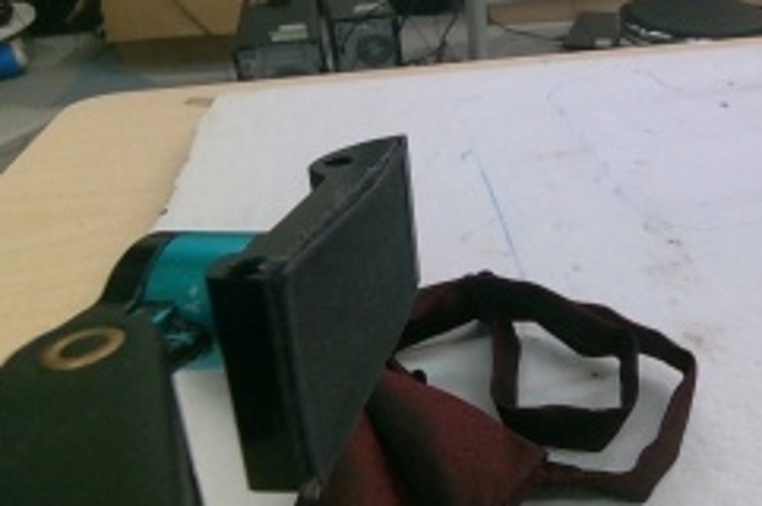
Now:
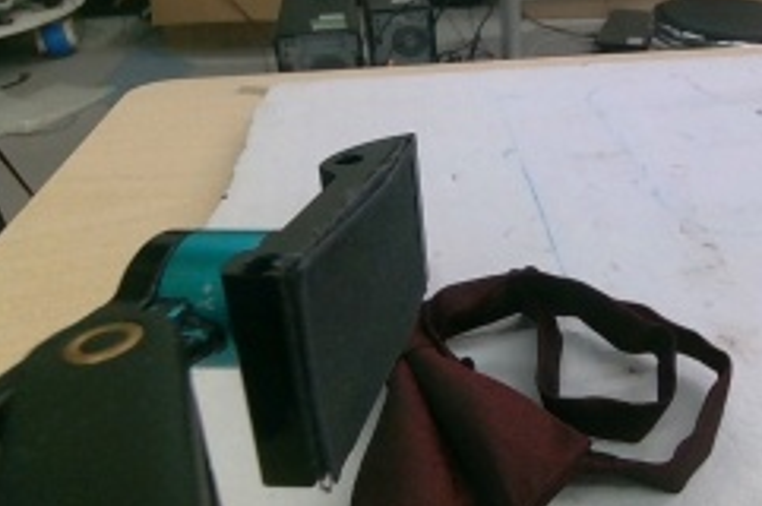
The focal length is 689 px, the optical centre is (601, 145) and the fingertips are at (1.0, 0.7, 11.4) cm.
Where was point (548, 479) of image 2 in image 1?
[502, 496]
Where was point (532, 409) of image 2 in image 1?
[485, 422]
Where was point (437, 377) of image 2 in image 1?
[384, 393]
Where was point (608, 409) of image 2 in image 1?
[567, 417]
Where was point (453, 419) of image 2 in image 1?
[400, 436]
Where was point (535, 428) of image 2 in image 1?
[487, 442]
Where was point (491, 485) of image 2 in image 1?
out of view
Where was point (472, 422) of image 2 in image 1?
[420, 439]
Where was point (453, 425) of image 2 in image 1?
[400, 443]
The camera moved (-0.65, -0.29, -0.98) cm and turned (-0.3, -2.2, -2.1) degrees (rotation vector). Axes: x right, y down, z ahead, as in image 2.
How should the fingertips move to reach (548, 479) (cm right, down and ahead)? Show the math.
Match in image 1: (502, 496)
Lens distortion: small
Corrected for the turn = (502, 496) rotated by (0.3, 2.2, 2.1) degrees = (516, 486)
Parallax in x = 516 - 548 = -32 px
Pixels from centre = 516 - 601 = -85 px
Depth = (focal length * move right - pixels from centre * move ahead) / parallax = (689 * (-0.65) - (-85) * (-0.98)) / (-32) = (-447.85 - 83.3) / (-32) = -531.15 / (-32) = 16.6 cm
Right of the camera = (x - centre x) * depth / focal length = (548 - 601) * 16.6 / 689 = -1.3 cm
Down from the camera = (y - centre y) * depth / focal length = (479 - 145) * 16.6 / 689 = 8.0 cm
From the fingertips = (right, down, depth) - fingertips = (-1.3, 8.0, 16.6) - (1.0, 0.7, 11.4) = (-2.3, 7.3, 5.2) cm
Between the fingers? no
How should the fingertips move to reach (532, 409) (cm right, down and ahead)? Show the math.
Match in image 1: (485, 422)
Lens distortion: small
Corrected for the turn = (485, 422) rotated by (0.3, 2.2, 2.1) degrees = (502, 412)
Parallax in x = 502 - 532 = -30 px
Pixels from centre = 502 - 601 = -99 px
Depth = (focal length * move right - pixels from centre * move ahead) / parallax = (689 * (-0.65) - (-99) * (-0.98)) / (-30) = (-447.85 - 97.02) / (-30) = -544.87 / (-30) = 18.2 cm
Right of the camera = (x - centre x) * depth / focal length = (532 - 601) * 18.2 / 689 = -1.8 cm
Down from the camera = (y - centre y) * depth / focal length = (409 - 145) * 18.2 / 689 = 7.0 cm
From the fingertips = (right, down, depth) - fingertips = (-1.8, 7.0, 18.2) - (1.0, 0.7, 11.4) = (-2.8, 6.3, 6.8) cm
Between the fingers? no
